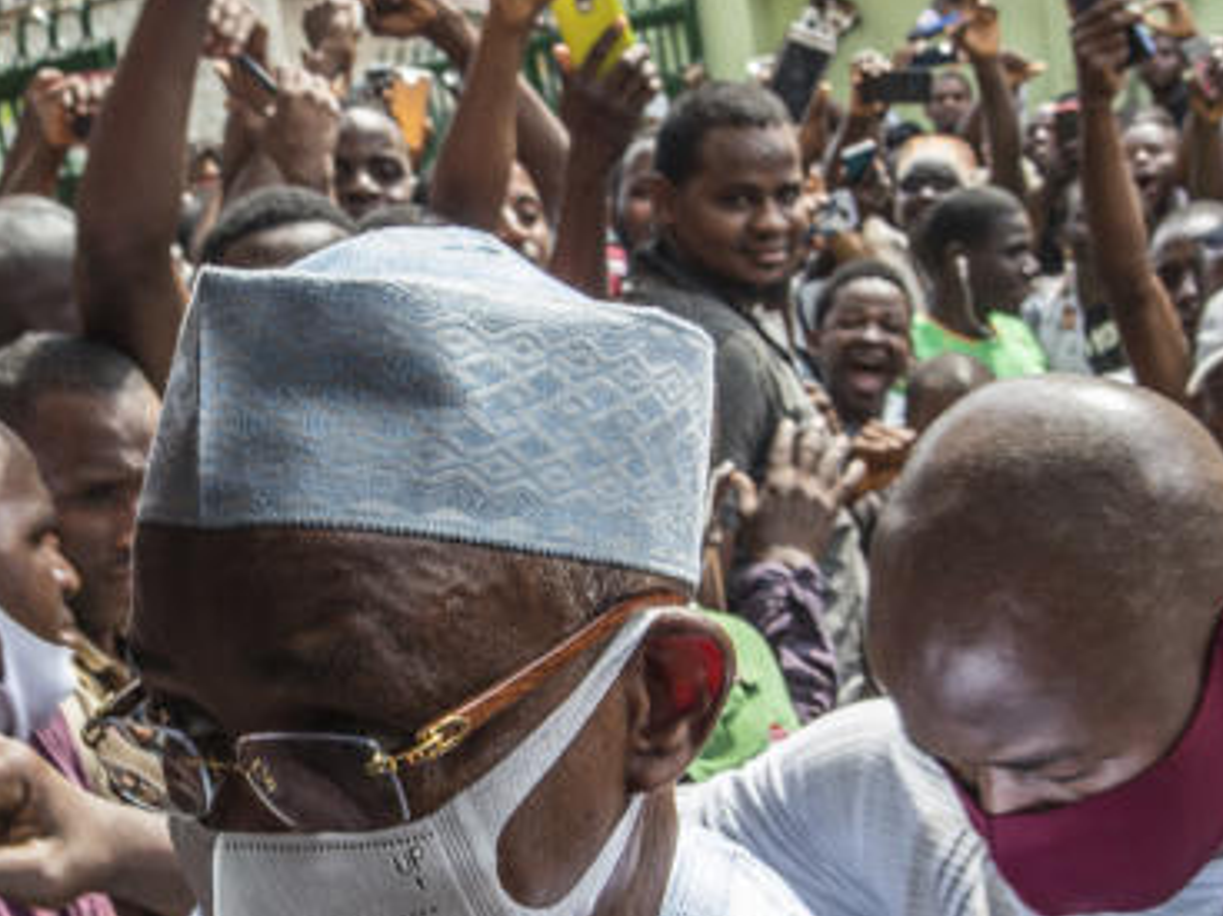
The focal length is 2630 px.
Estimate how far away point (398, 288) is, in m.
0.788
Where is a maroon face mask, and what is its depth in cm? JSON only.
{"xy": [1138, 811], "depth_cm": 105.8}
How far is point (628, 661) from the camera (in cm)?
81.9
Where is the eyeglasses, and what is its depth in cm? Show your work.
Location: (321, 757)
Edge pixels: (114, 791), (674, 597)
Size in pixels = √((674 − 114)² + (791 − 597)²) = 593 px
Actual size ≈ 18.1 cm
Depth = focal length × actual size ÷ size in pixels = 2630 × 18.1 ÷ 593 = 80.3 cm
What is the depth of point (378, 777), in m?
0.797
